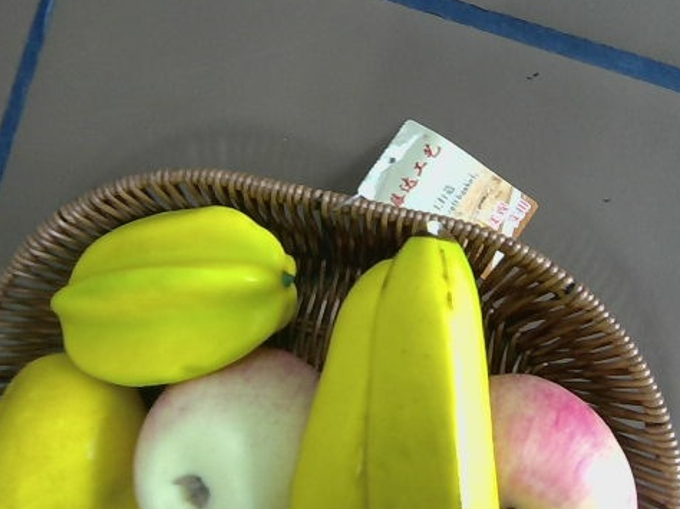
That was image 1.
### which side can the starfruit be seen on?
left

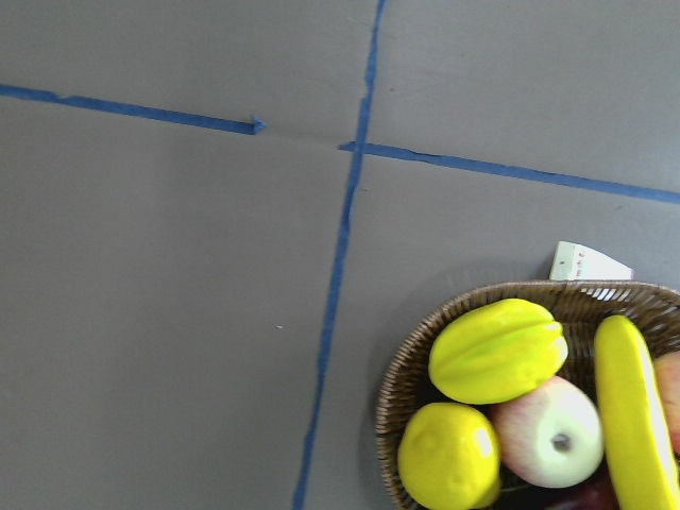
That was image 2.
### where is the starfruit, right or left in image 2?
right

